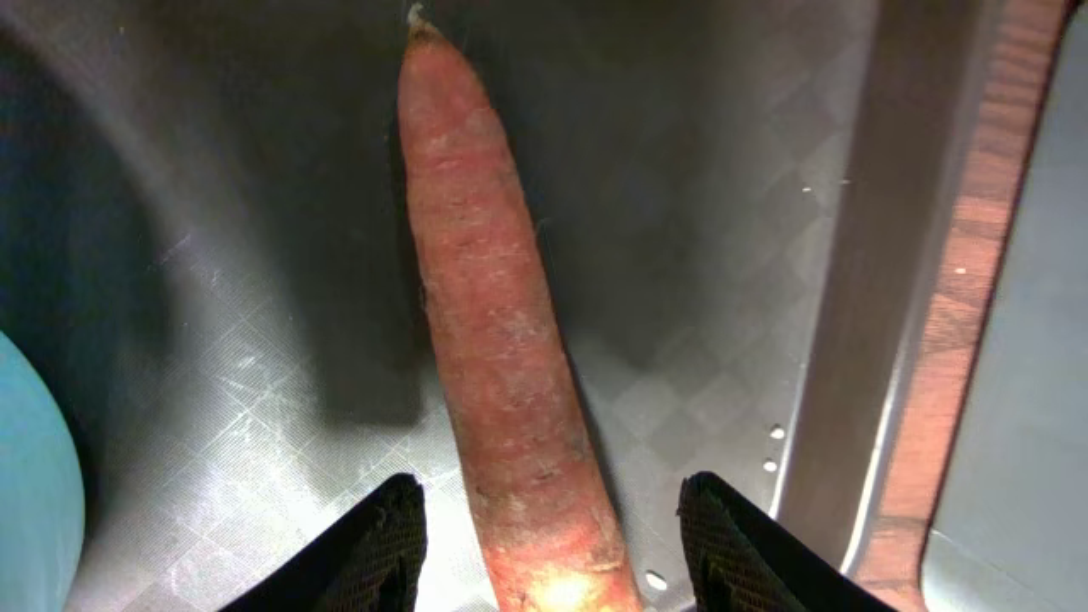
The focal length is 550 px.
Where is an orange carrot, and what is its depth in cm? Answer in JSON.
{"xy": [549, 534], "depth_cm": 9.2}
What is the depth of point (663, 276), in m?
0.114
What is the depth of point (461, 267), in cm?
8.6
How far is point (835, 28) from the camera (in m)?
0.109
